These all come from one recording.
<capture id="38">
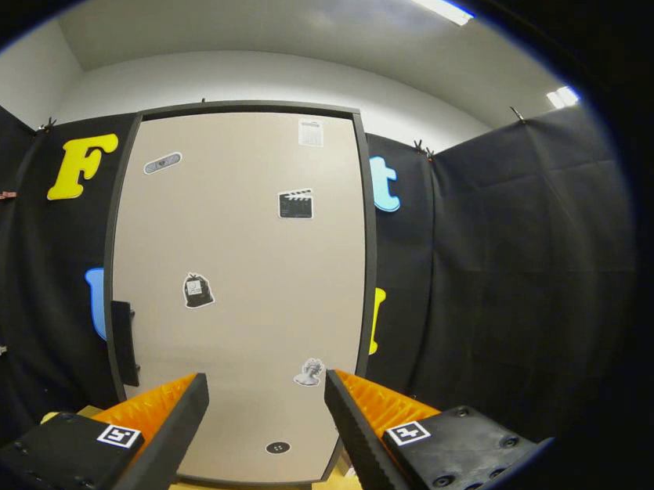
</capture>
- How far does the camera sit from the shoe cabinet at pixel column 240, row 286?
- 305 millimetres.
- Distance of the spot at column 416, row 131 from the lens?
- 1260 millimetres from the camera.
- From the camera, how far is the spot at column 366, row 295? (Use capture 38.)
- About 339 millimetres.
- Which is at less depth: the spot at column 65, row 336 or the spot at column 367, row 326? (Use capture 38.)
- The spot at column 367, row 326 is in front.
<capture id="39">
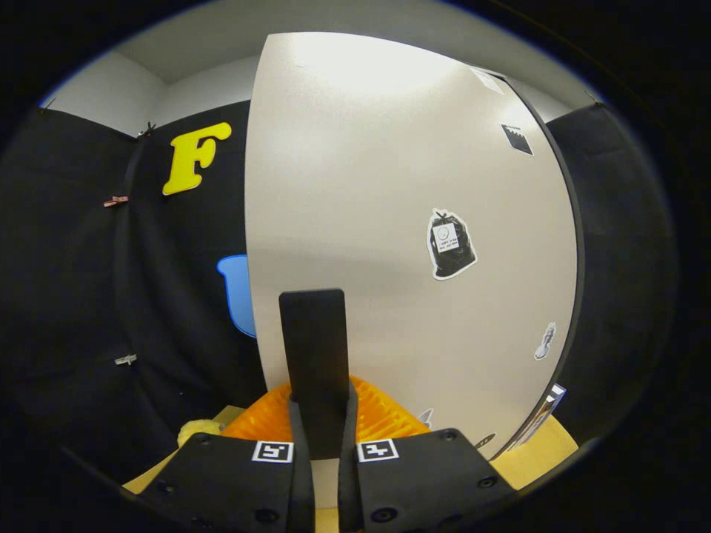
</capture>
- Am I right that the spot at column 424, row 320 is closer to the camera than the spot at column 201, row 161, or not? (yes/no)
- Yes
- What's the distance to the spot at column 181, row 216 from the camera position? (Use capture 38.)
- The spot at column 181, row 216 sits about 298 millimetres away.
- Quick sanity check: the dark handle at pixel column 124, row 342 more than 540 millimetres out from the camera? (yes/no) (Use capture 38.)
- No
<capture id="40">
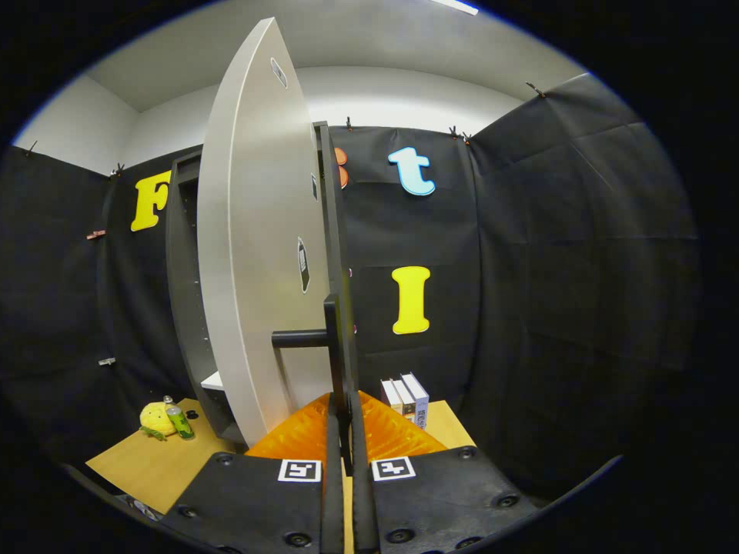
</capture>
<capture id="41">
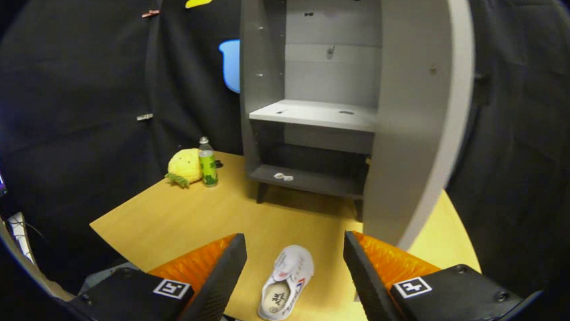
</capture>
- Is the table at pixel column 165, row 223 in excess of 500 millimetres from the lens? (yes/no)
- Yes
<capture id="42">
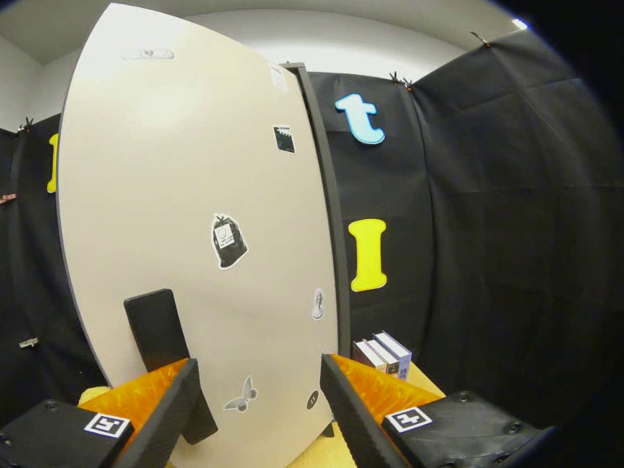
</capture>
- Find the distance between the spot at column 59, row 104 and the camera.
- Somewhere near 615 millimetres.
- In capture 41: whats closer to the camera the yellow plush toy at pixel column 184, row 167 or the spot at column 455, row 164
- The yellow plush toy at pixel column 184, row 167 sits closer.
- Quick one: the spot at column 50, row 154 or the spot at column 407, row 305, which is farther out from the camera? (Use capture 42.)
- Probably the spot at column 407, row 305.
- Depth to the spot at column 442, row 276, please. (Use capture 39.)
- I'd estimate 180 millimetres.
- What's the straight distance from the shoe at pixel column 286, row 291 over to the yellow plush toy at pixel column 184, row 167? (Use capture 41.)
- It comes to 605 millimetres.
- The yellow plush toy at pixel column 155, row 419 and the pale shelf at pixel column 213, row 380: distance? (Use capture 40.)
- Somewhere around 403 millimetres.
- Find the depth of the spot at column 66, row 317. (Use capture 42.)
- Roughly 594 millimetres from the viewpoint.
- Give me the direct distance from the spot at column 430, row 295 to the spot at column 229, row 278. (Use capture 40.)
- Around 984 millimetres.
